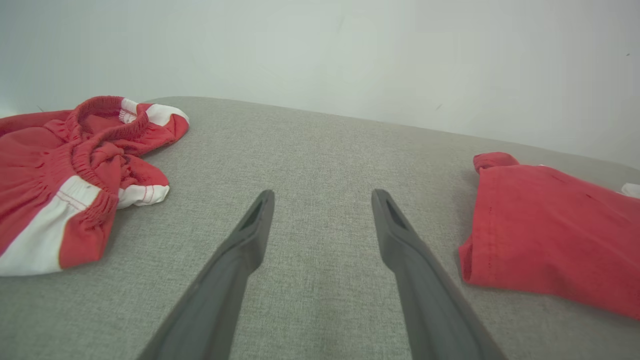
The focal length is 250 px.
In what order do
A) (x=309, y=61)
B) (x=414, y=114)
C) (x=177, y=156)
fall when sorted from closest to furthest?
(x=177, y=156) < (x=309, y=61) < (x=414, y=114)

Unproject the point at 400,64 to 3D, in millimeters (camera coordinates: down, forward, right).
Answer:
(-283, 532, 179)

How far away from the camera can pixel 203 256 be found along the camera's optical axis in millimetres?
172

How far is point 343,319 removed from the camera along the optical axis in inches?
6.00

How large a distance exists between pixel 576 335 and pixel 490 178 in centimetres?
13.3

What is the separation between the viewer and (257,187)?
22.9 centimetres

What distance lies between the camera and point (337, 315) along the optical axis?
15.4 centimetres

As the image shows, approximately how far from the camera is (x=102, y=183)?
0.558 ft

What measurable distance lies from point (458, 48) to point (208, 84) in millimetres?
580

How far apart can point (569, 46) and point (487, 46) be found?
0.605ft

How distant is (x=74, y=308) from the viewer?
137 mm

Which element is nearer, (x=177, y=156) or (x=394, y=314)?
(x=394, y=314)

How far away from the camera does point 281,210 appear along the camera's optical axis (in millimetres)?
211

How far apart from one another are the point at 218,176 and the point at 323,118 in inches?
8.27

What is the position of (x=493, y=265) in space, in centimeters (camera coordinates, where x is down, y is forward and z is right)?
(5.7, 17.5, 12.9)

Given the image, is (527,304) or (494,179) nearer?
(527,304)

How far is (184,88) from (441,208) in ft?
2.087

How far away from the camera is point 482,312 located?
16.4cm

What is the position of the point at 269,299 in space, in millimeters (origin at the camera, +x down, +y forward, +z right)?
(72, 157, -34)

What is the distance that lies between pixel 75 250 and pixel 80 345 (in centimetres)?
5.6

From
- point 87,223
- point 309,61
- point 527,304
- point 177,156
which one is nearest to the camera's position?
point 87,223

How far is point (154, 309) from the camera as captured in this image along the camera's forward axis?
144mm
